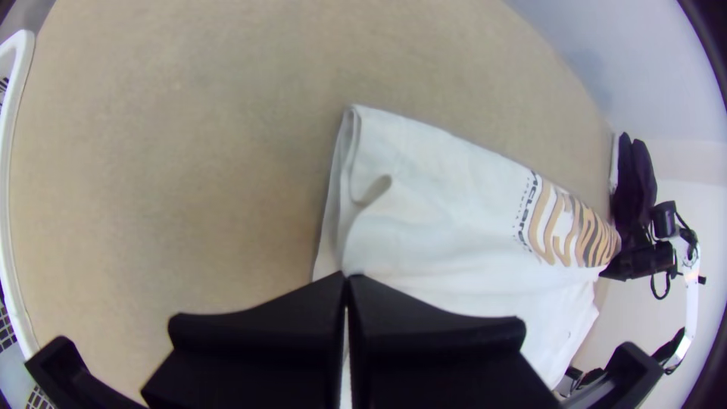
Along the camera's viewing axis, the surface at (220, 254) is 122 mm out.
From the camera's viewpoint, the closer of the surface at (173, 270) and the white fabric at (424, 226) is the surface at (173, 270).
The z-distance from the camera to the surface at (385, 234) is 141 mm.
